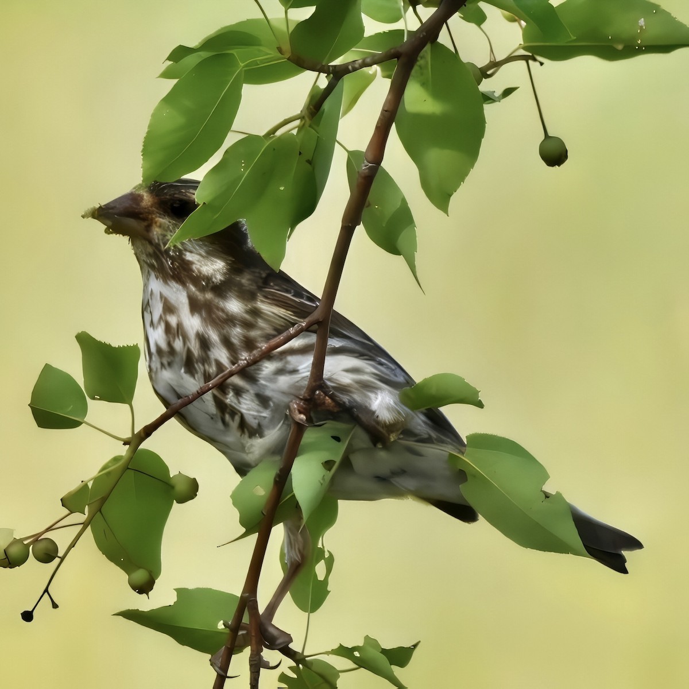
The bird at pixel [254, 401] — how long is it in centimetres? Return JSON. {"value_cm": 14}
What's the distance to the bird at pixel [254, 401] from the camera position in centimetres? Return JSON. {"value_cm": 24}
